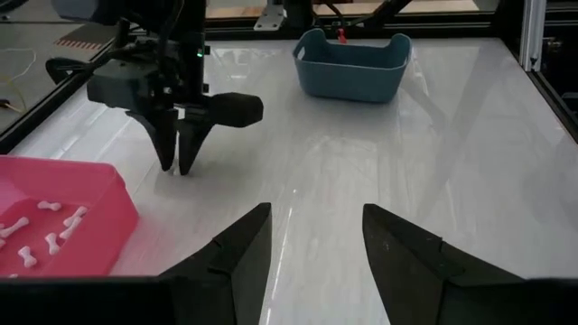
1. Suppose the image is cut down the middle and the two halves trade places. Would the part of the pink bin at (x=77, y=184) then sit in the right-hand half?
yes
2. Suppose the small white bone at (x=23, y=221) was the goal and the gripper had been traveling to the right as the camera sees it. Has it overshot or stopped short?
overshot
